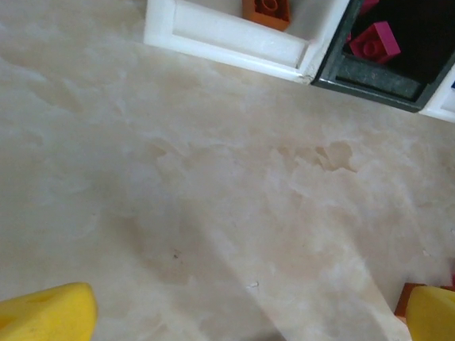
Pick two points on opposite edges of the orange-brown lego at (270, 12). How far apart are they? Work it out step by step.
Real size ≈ 3.6 cm
Endpoints: (242, 12), (289, 12)
Size in the image = 289 - 242 = 47 px
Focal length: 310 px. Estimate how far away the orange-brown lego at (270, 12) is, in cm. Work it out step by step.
Depth = focal length × real size / size in the image = 310 × 3.6 / 47 = 23.7 cm
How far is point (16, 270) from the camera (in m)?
0.158
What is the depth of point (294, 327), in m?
0.218
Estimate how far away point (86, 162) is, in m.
0.183
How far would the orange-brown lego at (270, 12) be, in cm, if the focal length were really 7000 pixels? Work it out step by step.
Depth = focal length × real size / size in the image = 7000 × 3.6 / 47 = 536.2 cm
